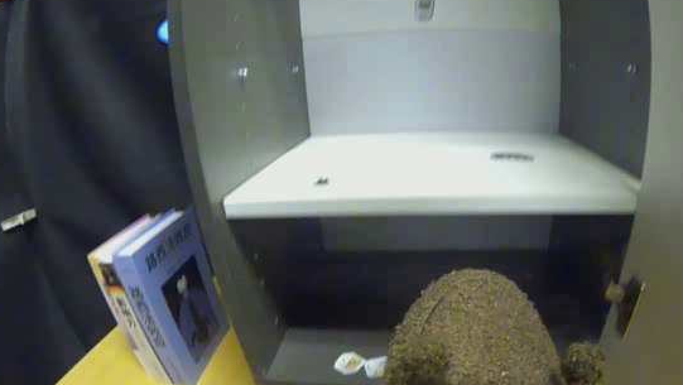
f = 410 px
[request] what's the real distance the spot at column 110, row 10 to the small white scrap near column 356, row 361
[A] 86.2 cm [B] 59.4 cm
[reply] A
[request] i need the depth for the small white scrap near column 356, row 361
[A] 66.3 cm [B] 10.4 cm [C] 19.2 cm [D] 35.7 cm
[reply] D
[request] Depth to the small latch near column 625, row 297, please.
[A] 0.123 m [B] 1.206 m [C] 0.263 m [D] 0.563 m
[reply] C
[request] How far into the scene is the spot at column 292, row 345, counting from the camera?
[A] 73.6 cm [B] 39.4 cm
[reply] B
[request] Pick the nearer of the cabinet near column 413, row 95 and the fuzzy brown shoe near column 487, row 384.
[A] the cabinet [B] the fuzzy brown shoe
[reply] B
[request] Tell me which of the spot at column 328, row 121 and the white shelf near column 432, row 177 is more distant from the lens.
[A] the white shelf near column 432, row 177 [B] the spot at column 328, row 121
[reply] B
